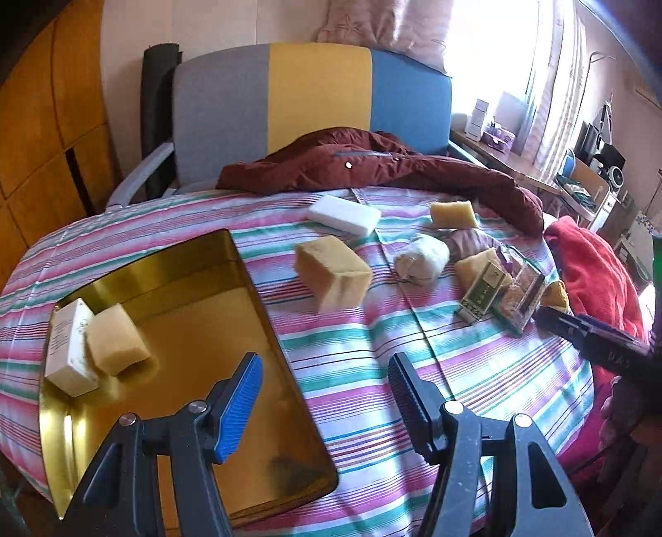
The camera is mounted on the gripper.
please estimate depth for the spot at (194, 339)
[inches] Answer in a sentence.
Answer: The picture puts the spot at (194, 339) at a depth of 9.3 inches.
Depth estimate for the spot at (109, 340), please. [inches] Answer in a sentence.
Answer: The estimated depth of the spot at (109, 340) from the camera is 7.1 inches.
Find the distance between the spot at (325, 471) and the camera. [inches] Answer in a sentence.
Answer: The spot at (325, 471) lies at roughly 6.6 inches from the camera.
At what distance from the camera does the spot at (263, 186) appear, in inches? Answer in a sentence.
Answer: The distance between the lens and the spot at (263, 186) is 15.3 inches.
